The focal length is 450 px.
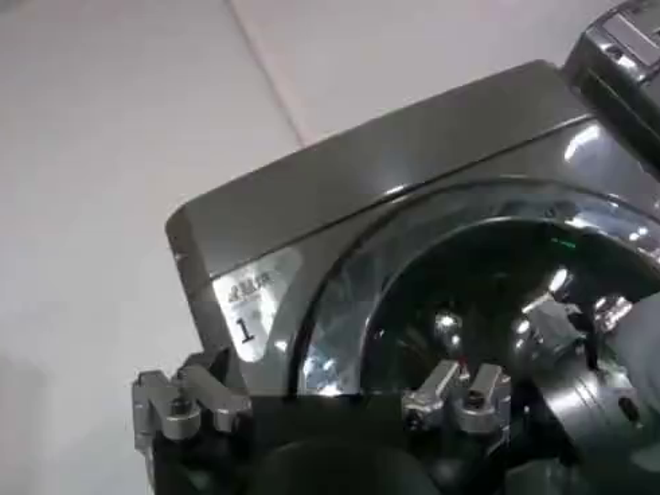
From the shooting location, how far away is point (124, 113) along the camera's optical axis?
1687 mm

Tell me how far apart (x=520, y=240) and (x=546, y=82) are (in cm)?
30.5

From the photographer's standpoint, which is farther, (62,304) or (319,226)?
(62,304)

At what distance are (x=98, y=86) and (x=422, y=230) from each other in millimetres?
1724

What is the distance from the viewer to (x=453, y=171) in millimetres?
647

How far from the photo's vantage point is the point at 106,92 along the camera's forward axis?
1.74 meters

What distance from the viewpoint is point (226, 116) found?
1.67 m

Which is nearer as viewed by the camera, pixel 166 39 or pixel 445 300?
pixel 445 300

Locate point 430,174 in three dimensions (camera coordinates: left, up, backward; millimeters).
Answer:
(-142, 104, -646)

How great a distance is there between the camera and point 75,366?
4.034ft

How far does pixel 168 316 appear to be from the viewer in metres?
1.30

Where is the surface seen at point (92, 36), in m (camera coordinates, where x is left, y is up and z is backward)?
(1.058, 0.935, -1.896)

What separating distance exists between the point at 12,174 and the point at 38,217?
0.805ft

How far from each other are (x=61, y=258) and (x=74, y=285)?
12.1 cm

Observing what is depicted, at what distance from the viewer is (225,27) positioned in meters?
1.91

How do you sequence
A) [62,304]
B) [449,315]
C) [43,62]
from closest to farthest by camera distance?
1. [449,315]
2. [62,304]
3. [43,62]

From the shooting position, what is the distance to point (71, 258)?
139.2 cm

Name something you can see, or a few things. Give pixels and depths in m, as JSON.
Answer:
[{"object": "dryer door", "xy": [471, 296], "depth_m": 0.582}]
